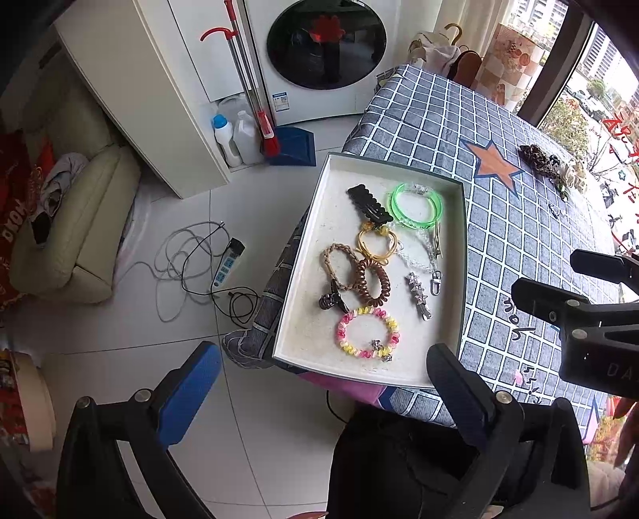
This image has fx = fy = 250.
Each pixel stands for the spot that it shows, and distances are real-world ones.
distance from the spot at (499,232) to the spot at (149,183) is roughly 155.1 cm
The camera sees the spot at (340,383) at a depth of 27.5 cm.
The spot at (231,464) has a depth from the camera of 69.6 cm.
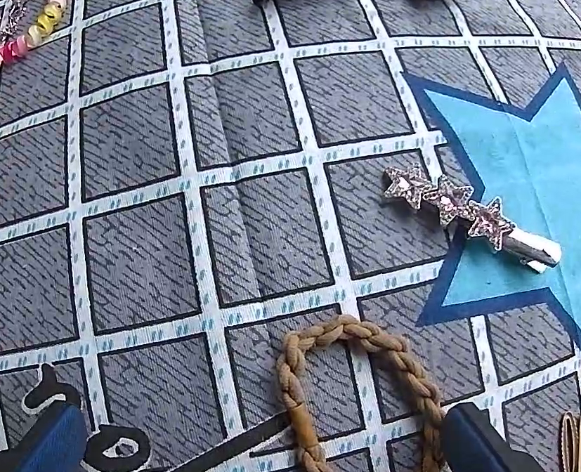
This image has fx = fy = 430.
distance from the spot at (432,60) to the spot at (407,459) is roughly 14.0 cm
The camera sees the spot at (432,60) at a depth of 15.1 cm.
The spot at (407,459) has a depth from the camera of 11.2 cm.
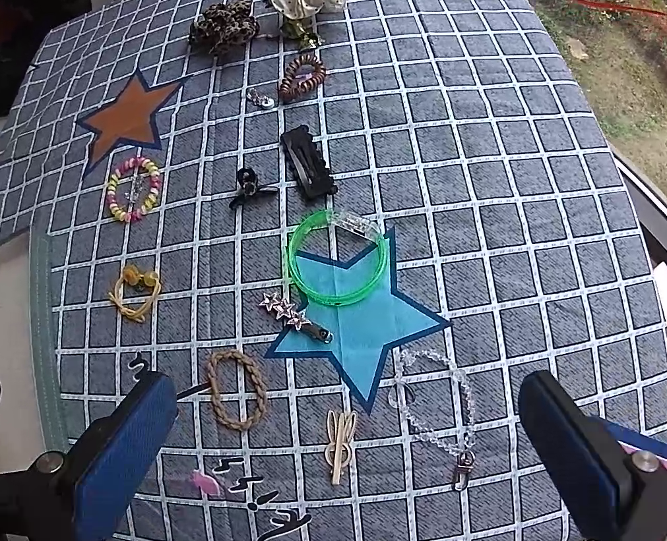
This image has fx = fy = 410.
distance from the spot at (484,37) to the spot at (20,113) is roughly 66.2 cm
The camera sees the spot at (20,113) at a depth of 45.6 cm.
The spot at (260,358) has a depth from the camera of 30.2 cm.
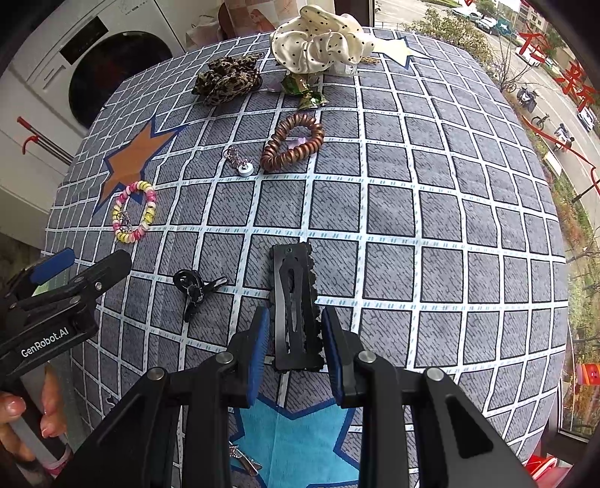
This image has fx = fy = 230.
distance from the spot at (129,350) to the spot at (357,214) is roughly 22.4 cm
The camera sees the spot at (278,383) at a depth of 13.4 cm.
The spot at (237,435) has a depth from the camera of 12.7 cm.
